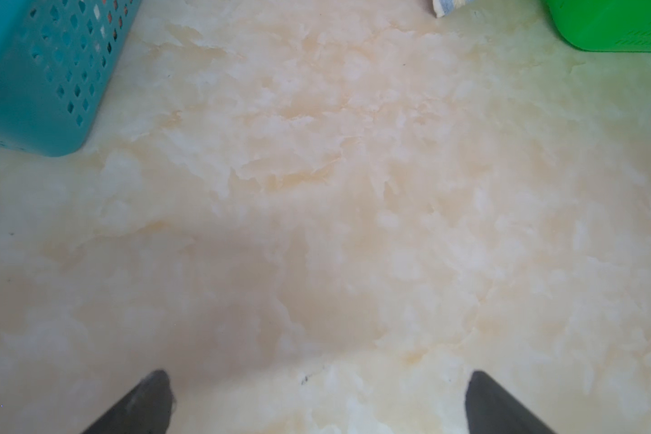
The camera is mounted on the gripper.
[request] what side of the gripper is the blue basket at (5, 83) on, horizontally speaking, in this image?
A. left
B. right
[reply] A. left
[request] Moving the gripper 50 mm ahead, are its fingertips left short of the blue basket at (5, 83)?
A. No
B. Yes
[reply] B. Yes
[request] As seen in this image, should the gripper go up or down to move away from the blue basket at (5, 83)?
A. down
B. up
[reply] A. down
